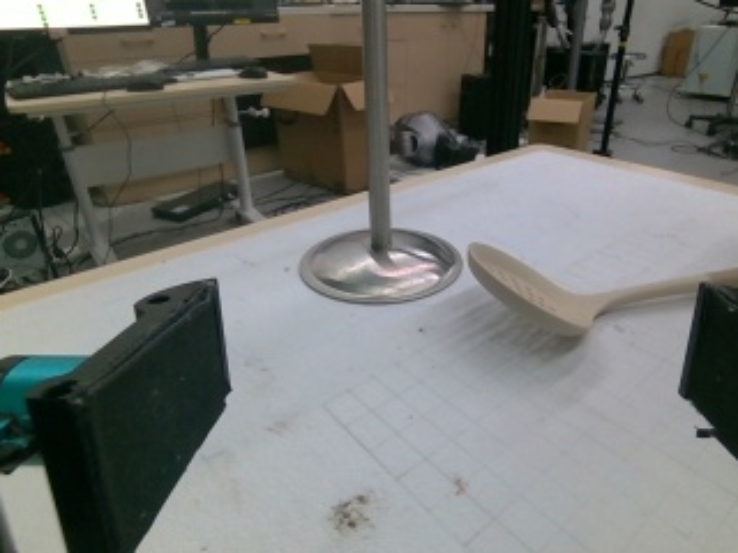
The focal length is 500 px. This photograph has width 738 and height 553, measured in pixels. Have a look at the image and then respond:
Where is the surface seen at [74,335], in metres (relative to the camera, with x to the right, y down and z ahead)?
(-0.220, 0.044, 0.390)

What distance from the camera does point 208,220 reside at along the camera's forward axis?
7.338 feet

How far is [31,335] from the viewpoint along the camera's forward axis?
39.4cm

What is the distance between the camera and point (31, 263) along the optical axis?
1536mm

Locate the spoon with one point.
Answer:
(543,296)

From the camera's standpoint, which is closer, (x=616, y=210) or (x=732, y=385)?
(x=732, y=385)

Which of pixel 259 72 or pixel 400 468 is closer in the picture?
pixel 400 468

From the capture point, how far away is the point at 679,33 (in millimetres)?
3912

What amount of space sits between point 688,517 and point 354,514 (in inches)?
6.28

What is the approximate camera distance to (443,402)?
0.999ft

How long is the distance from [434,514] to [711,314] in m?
0.190

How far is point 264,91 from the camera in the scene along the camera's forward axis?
1.619m

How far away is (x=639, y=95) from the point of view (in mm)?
3775

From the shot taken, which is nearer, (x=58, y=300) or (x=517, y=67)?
(x=58, y=300)

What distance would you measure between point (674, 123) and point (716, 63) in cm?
58.3

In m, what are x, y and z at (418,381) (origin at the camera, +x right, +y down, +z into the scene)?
(0.032, 0.068, 0.323)

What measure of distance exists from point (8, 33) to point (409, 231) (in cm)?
162.4

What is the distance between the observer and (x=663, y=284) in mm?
389
